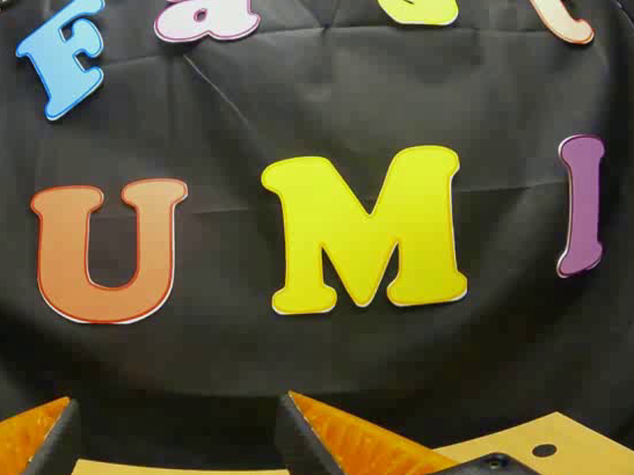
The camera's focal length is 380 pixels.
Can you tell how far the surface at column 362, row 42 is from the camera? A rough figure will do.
Roughly 67 centimeters.
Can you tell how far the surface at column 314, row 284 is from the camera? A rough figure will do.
Roughly 64 centimeters.
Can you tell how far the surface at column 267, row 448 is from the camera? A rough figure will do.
Roughly 63 centimeters.
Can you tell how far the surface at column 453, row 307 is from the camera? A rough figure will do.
Roughly 70 centimeters.
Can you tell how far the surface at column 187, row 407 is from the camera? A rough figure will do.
Roughly 59 centimeters.
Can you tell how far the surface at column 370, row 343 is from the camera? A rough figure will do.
Roughly 68 centimeters.
